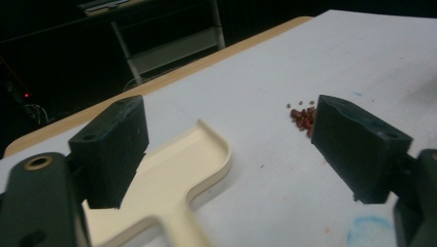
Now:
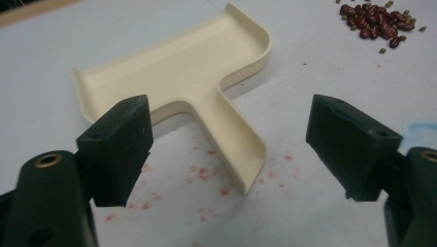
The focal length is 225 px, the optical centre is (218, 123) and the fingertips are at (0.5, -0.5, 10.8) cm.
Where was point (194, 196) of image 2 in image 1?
out of view
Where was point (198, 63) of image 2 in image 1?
[172, 174]
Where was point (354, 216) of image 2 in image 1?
out of view
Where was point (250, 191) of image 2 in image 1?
out of view
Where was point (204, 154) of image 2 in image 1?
out of view
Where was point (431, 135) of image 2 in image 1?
[373, 228]
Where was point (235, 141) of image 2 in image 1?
out of view
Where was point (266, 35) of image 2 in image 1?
[225, 143]
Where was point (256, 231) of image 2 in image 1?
out of view
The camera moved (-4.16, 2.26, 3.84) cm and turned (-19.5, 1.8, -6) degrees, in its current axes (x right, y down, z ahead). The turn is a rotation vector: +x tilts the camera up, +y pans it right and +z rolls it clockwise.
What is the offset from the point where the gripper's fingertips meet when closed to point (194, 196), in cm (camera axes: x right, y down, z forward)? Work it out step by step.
In image 1: out of view, so can't triangulate
Estimated depth: about 15.0 cm
Right of the camera = (x - centre x) * depth / focal length = (194 - 218) * 15.0 / 225 = -1.6 cm
Down from the camera = (y - centre y) * depth / focal length = (196 - 123) * 15.0 / 225 = 4.9 cm
Offset = (right, down, depth) - fingertips = (-1.6, 4.9, 15.0) - (0.5, -0.5, 10.8) = (-2.1, 5.4, 4.2) cm
Is that point where the fingertips would close? no
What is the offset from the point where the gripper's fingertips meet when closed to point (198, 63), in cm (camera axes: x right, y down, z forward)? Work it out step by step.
In image 1: (172, 174)
Lens distortion: small
Without the rotation = (172, 174) rotated by (19.5, -1.8, 6) degrees = (164, 91)
Shift in x = 164 - 198 = -34 px
Pixels from centre = 164 - 218 = -54 px
Depth = (focal length * move right - pixels from centre * move ahead) / shift = (225 * (-4.16) - (-54) * 3.84) / (-34) = (-936 - (-207.36)) / (-34) = -728.64 / (-34) = 21.4 cm
Right of the camera = (x - centre x) * depth / focal length = (198 - 218) * 21.4 / 225 = -1.9 cm
Down from the camera = (y - centre y) * depth / focal length = (63 - 123) * 21.4 / 225 = -5.7 cm
Offset = (right, down, depth) - fingertips = (-1.9, -5.7, 21.4) - (0.5, -0.5, 10.8) = (-2.4, -5.2, 10.6) cm
Is that point where the fingertips would close? no
